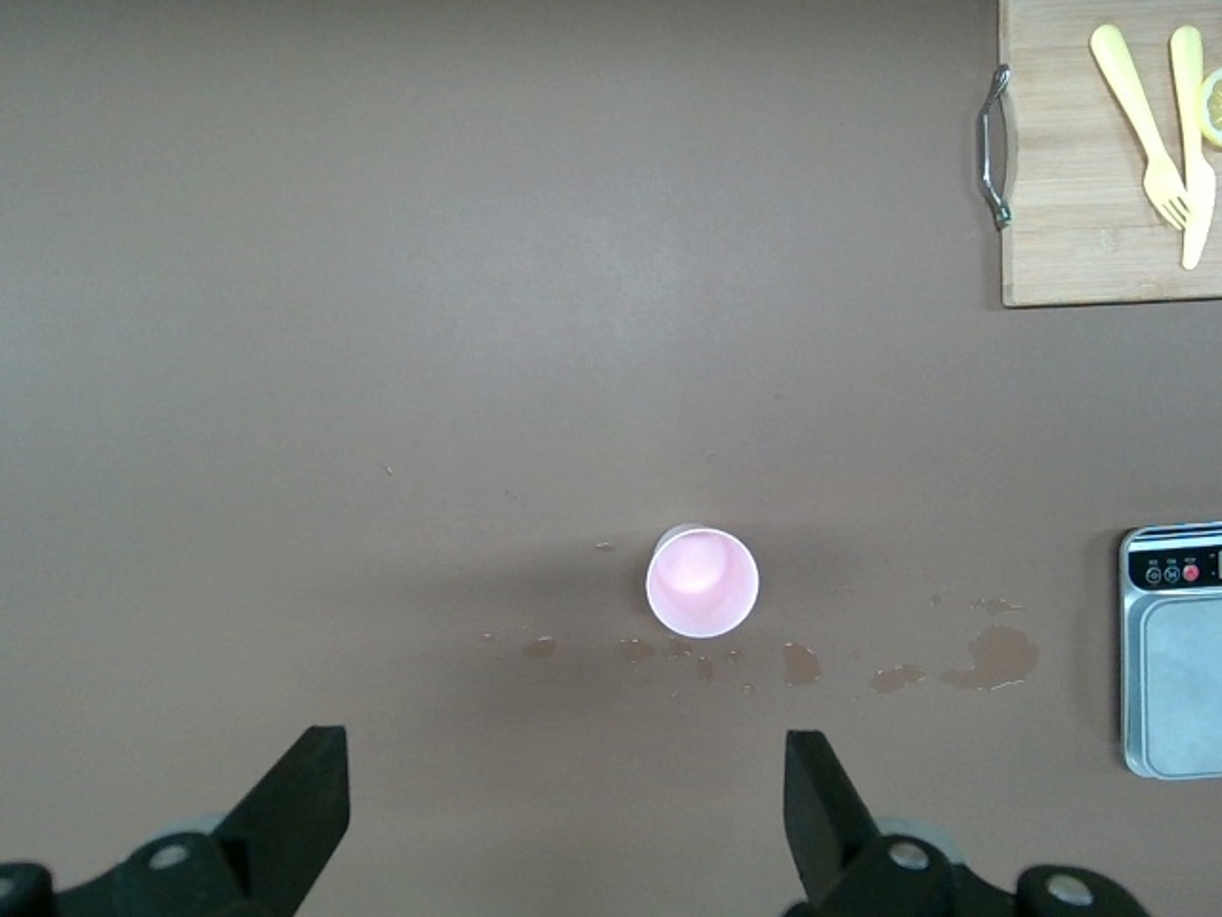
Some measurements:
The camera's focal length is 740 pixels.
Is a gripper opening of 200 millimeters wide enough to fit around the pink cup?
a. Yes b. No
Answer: a
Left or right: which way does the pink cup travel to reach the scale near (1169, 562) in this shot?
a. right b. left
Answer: a
